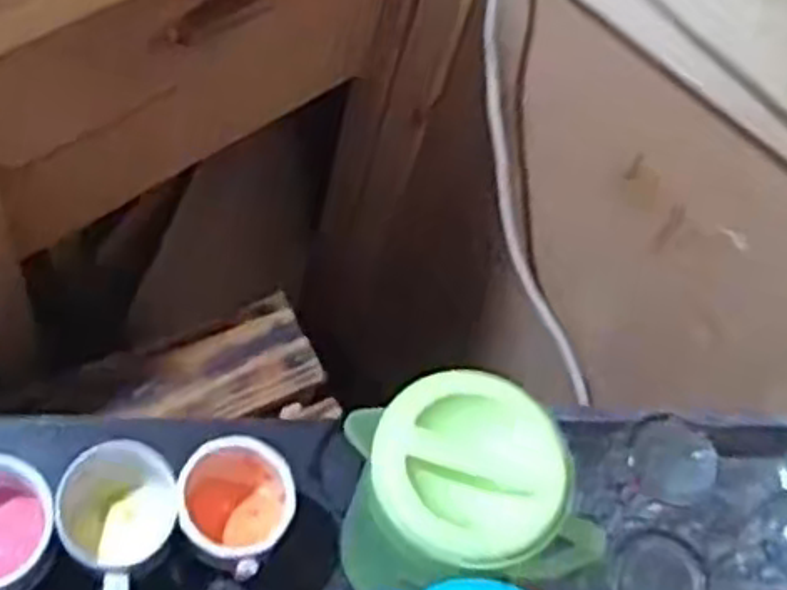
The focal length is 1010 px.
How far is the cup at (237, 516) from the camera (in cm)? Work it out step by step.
Endpoints: (238, 435), (238, 579)
Actual size ≈ 10.0 cm
Size in pixels = 579 - 435 = 144 px
Distance from the camera = focal length * actual size / size in pixels = 1010 * 10.0 / 144 = 70.1 cm
